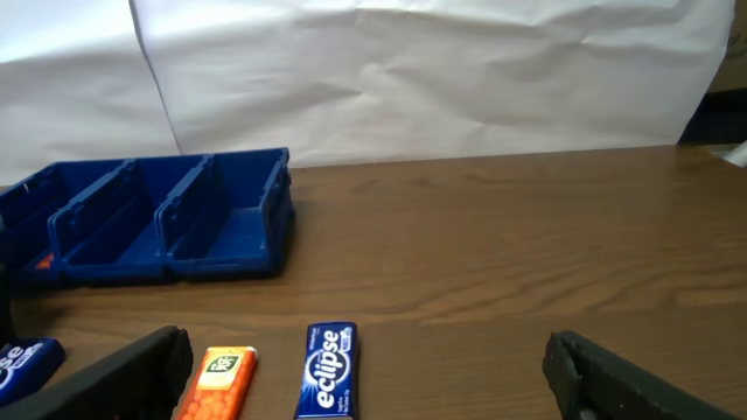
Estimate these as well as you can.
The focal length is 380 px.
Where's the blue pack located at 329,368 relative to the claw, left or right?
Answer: Should be left.
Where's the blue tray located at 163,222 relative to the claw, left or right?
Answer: Should be left.
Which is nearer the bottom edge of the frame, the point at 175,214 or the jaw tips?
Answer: The jaw tips are closer to the bottom edge than the point at 175,214.
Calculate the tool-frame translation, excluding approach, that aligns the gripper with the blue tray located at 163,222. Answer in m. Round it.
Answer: It's 0.19 m to the left and 0.10 m down in the gripper's frame.
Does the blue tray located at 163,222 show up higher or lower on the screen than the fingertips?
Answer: The blue tray located at 163,222 is higher in the image.
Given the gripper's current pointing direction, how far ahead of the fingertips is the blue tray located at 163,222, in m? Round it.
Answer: Approx. 0.22 m.
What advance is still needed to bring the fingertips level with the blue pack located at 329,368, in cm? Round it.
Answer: It's 11 cm.
